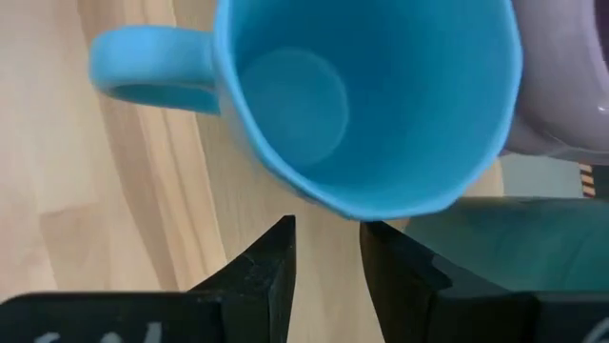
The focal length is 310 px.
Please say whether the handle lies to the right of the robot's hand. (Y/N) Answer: N.
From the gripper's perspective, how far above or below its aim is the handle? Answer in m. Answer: Up by 0.055 m.
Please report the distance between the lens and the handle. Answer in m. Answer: 0.073 m.
